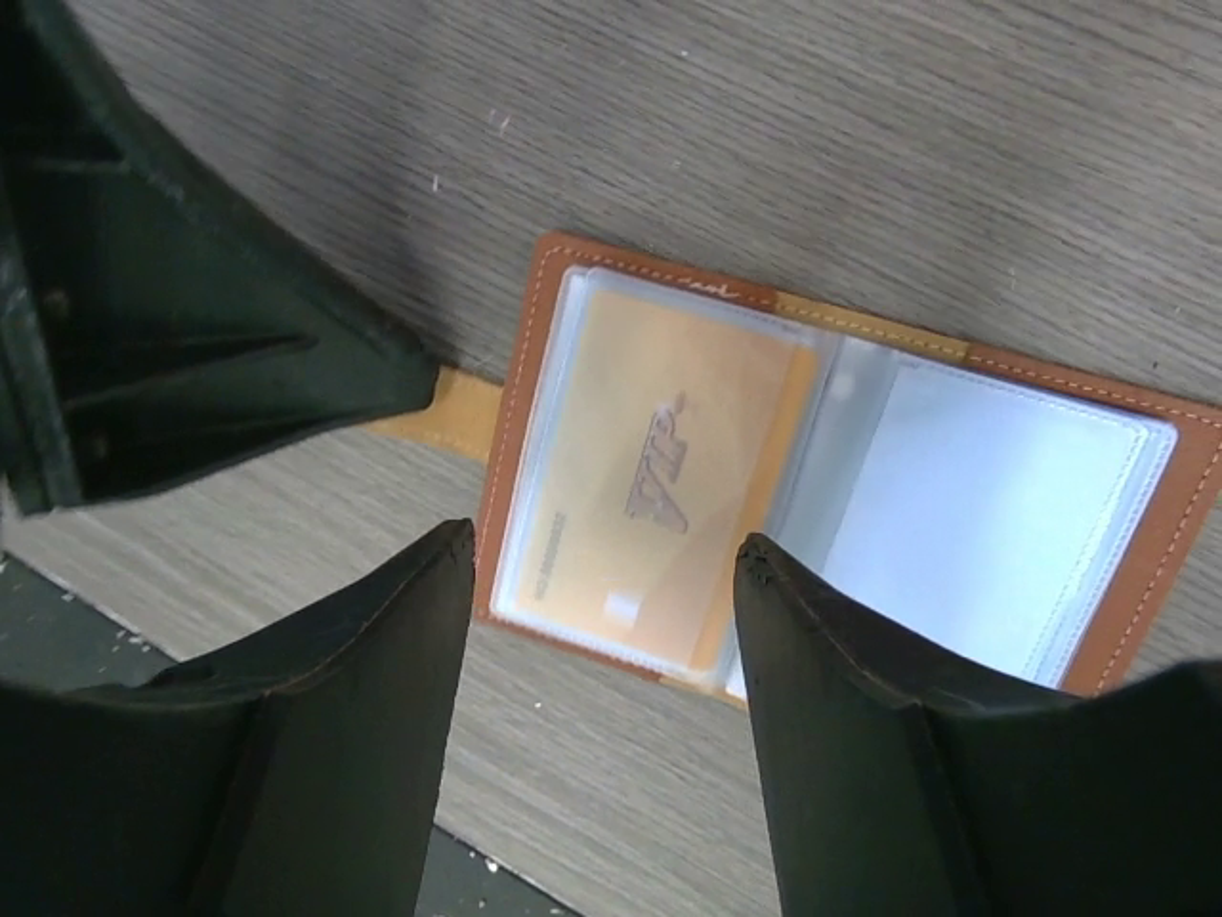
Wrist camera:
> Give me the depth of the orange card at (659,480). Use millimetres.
about 181 millimetres
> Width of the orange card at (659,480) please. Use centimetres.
about 5.8 centimetres
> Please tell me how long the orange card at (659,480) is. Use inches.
about 3.5 inches
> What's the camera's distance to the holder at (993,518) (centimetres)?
about 16.7 centimetres
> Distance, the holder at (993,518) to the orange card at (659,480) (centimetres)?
about 7.6 centimetres
